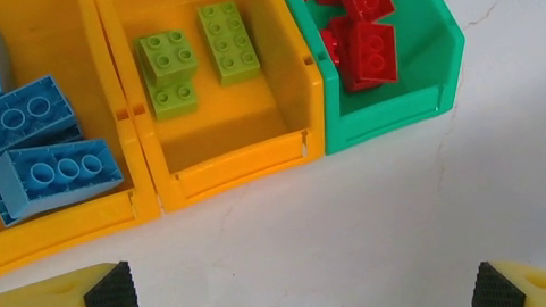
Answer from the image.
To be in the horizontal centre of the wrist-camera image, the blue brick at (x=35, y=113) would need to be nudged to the right.
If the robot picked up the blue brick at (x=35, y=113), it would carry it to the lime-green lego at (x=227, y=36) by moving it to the right in the frame.
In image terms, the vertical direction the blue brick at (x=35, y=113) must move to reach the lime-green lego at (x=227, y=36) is up.
